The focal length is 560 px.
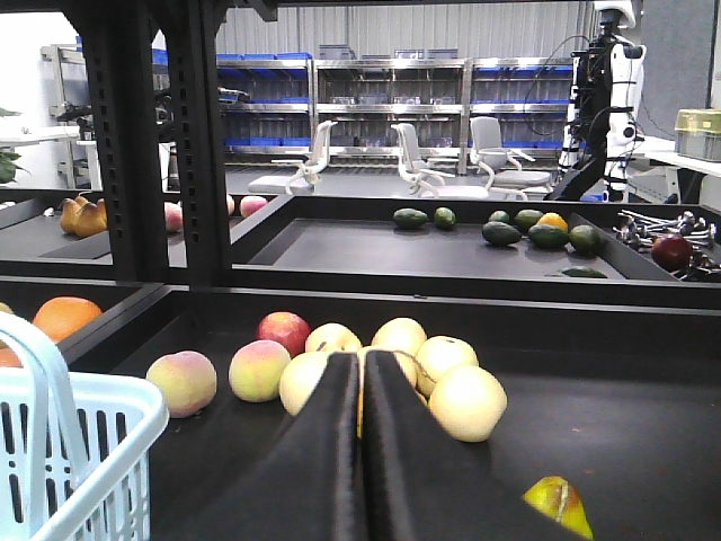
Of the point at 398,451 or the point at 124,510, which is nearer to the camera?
the point at 398,451

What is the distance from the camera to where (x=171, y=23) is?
0.788m

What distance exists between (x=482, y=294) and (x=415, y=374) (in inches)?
12.09

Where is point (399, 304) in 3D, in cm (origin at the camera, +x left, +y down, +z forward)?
(-6.3, 7.8, 83.8)

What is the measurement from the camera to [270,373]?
2.214 feet

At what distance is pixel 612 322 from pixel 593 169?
1.762 m

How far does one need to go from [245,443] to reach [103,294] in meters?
0.440

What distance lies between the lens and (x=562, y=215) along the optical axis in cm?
155.1

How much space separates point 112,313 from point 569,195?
211.7cm

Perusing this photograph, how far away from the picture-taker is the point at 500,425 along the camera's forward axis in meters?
0.639

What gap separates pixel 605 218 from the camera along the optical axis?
154.8 centimetres

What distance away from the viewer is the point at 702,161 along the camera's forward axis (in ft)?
8.493

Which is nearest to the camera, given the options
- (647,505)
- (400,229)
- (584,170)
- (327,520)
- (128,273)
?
(327,520)

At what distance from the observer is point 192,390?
2.111 feet

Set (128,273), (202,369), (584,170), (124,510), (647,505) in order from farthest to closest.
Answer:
(584,170) → (128,273) → (202,369) → (647,505) → (124,510)

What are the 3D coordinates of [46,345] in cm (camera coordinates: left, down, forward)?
(16.6, 4.9, 30.0)

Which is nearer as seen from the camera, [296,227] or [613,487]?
[613,487]

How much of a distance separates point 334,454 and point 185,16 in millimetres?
842

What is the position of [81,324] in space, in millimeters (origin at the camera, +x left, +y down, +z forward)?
(379, 97, 772)

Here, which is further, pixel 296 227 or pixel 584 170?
pixel 584 170

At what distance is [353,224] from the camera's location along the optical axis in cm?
157.5

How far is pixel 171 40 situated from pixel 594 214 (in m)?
1.199

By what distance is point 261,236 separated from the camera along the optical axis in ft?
4.218
